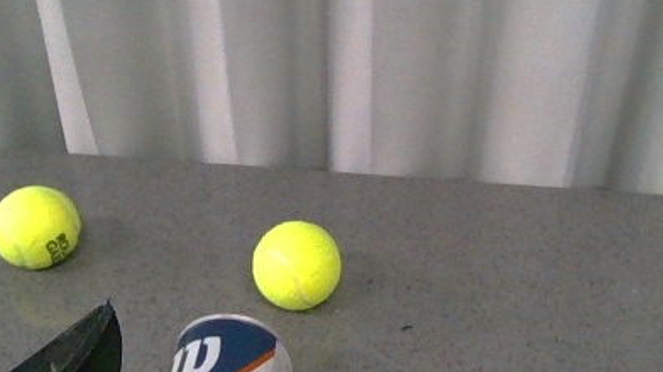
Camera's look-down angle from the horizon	30°
